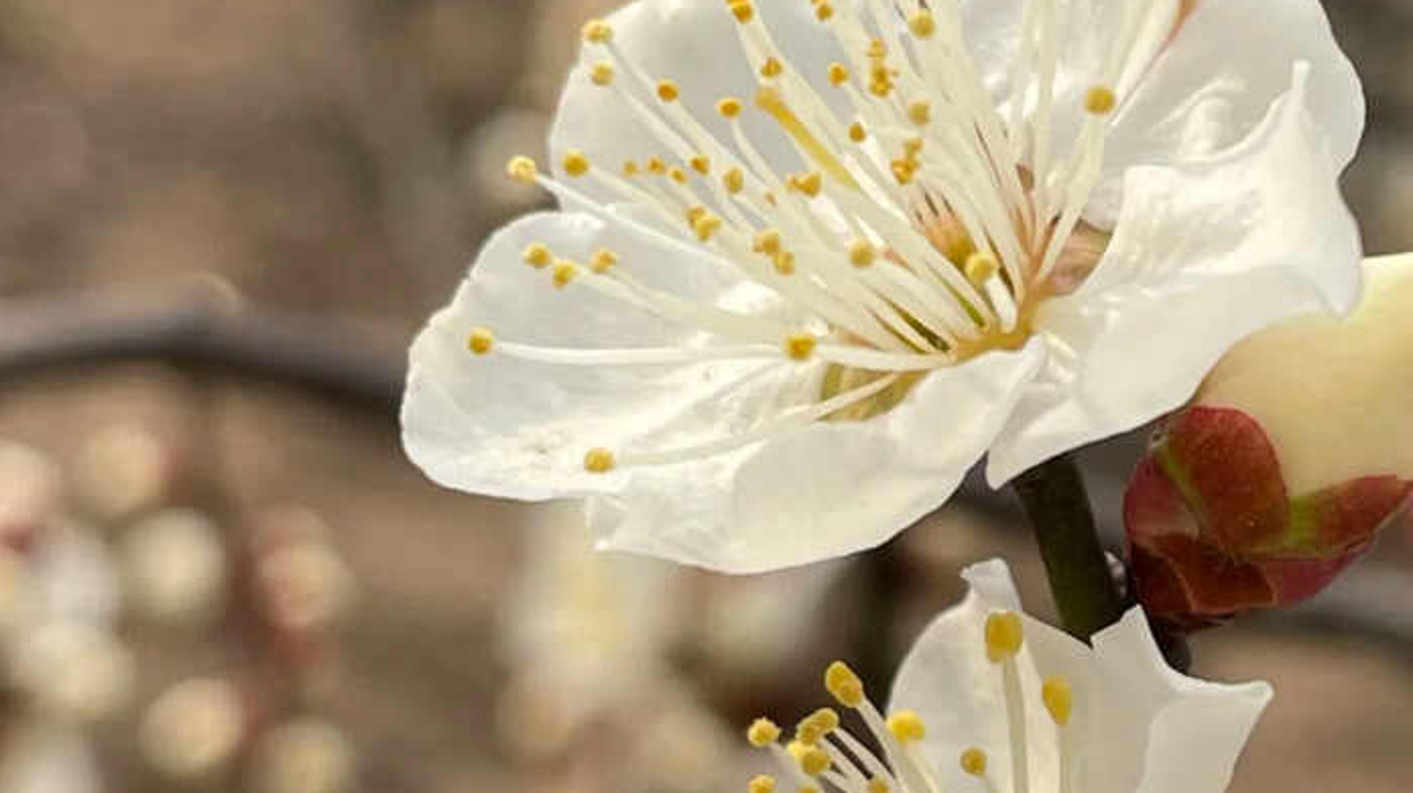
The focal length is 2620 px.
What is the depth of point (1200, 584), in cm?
6.5
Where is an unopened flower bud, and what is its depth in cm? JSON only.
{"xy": [1304, 446], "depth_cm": 6.4}
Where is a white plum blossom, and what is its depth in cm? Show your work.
Position in the image: (893, 214)
Edge pixels: (405, 425), (1324, 27)
Apparent size = √((1324 − 405)² + (425 − 27)²) = 1001 px
True size ≈ 2.7 cm
Depth = focal length × true size / apparent size = 2620 × 2.7 / 1001 = 7.1 cm
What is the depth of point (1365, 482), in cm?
6.4
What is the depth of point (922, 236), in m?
0.071
